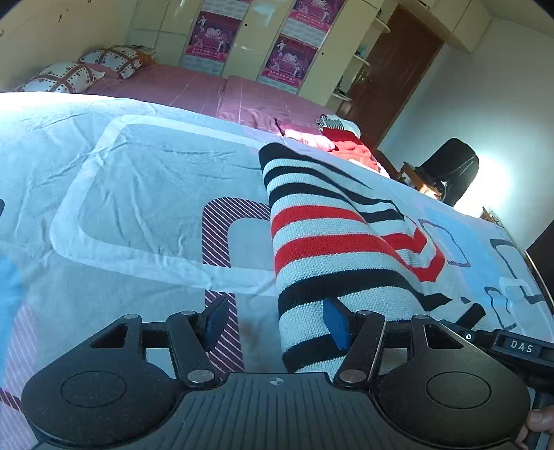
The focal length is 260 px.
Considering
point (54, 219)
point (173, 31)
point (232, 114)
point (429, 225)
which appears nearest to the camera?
point (54, 219)

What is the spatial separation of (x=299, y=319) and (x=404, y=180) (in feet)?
8.769

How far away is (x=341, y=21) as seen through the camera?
5.565ft

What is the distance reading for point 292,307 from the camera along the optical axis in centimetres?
16.5

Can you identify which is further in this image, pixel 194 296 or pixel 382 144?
pixel 382 144

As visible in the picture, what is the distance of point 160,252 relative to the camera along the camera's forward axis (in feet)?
0.601

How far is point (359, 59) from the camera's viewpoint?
2092 millimetres

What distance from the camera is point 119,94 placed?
917 mm

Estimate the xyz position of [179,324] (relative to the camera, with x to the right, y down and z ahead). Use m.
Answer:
(-0.035, 0.030, 0.086)

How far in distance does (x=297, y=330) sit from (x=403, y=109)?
3.761m

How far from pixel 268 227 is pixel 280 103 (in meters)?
1.472

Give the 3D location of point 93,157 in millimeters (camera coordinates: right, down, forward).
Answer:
(-192, -88, 213)

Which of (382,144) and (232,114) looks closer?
(232,114)

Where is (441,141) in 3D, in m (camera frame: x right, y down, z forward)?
(1.899, -1.154, 2.405)

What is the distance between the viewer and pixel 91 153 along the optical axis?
0.215 meters

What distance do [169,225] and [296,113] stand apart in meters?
1.423

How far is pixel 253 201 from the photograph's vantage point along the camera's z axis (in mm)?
270

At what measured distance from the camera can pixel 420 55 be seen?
226.1 centimetres

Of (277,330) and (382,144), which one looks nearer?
(277,330)

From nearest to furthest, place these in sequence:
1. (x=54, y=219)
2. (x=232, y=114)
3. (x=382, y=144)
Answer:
1. (x=54, y=219)
2. (x=232, y=114)
3. (x=382, y=144)

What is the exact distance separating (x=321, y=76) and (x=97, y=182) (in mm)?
2561

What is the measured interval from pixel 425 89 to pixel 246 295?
364.8 centimetres

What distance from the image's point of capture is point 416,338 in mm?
74
